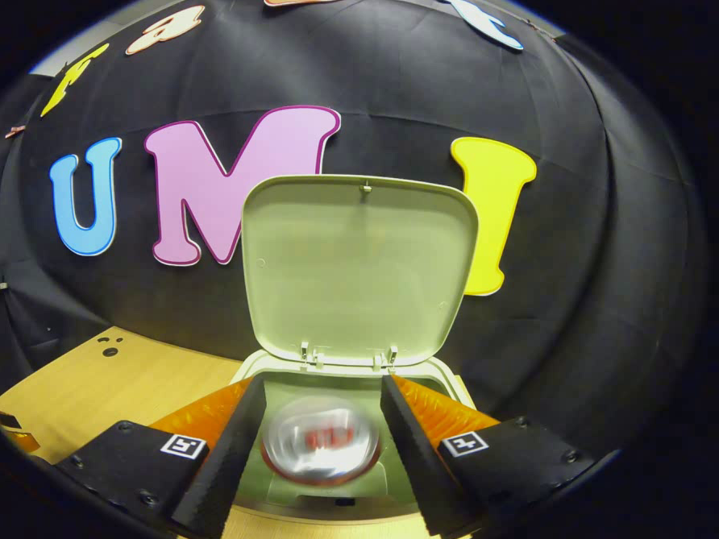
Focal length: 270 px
- z offset the surface at (511, 413) from the surface at (189, 254): 149 millimeters
- farthest of the surface at (304, 114) and the surface at (118, 271): the surface at (118, 271)
- camera range to the surface at (149, 348): 558 millimeters
- straight-line distance the surface at (189, 254) to the surface at (118, 271): 255 millimeters
- range to the surface at (487, 137): 319 millimeters
- range the surface at (496, 261) to the surface at (487, 137): 235 millimeters
- camera range to the surface at (496, 261): 411 millimeters
- spatial distance the surface at (304, 114) to the surface at (149, 348): 811 millimeters
